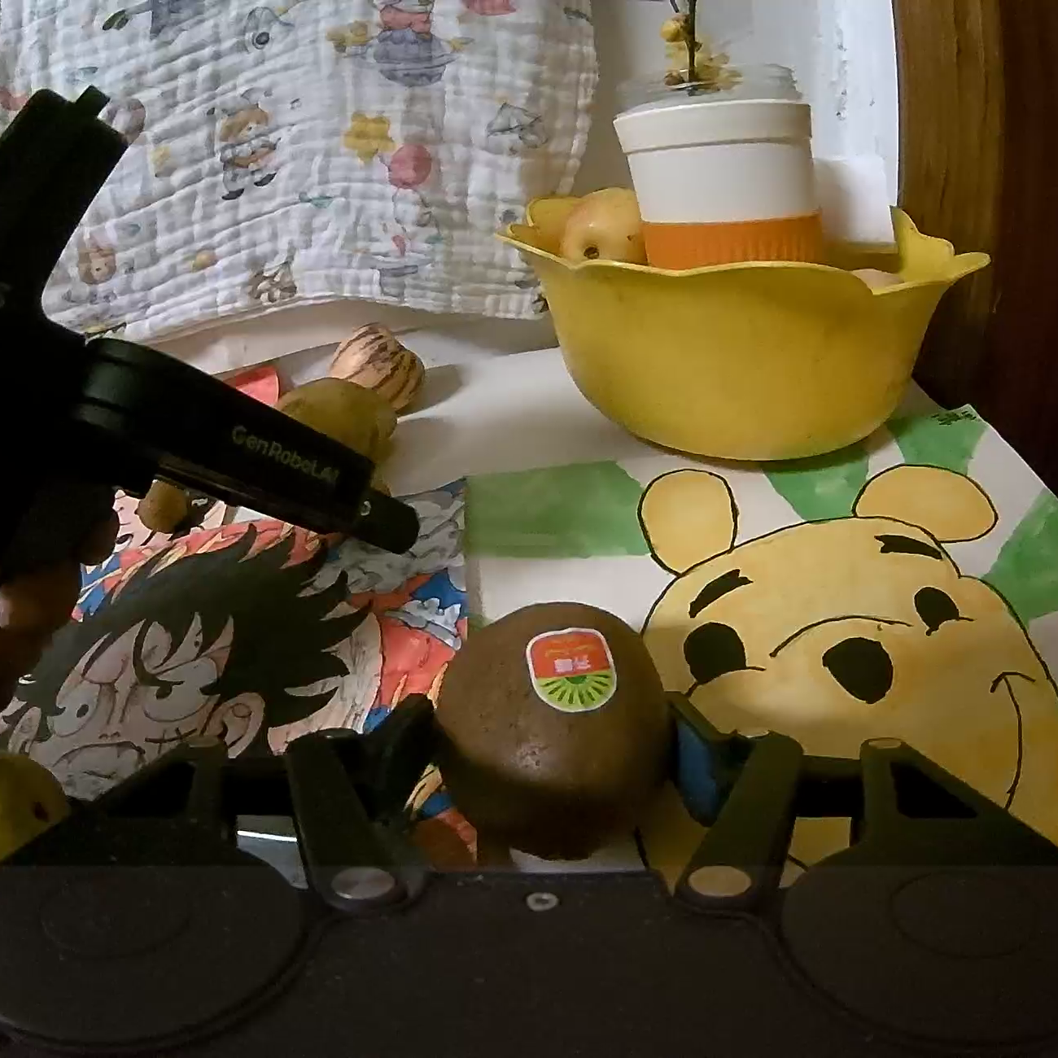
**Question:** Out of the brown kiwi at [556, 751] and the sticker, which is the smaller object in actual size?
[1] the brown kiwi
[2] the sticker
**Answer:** 2

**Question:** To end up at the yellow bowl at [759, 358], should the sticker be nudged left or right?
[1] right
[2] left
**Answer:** 1

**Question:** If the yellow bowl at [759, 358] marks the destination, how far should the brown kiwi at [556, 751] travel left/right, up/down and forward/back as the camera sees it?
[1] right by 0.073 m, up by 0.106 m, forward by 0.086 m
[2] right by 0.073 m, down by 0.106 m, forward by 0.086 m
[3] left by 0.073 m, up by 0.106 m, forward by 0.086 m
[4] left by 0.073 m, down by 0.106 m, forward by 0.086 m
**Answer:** 1

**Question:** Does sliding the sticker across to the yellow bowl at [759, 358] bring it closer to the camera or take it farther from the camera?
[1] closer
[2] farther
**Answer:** 2

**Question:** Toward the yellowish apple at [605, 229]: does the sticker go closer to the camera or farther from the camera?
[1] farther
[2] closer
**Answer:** 1

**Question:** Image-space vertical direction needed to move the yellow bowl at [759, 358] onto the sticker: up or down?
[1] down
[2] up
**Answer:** 1

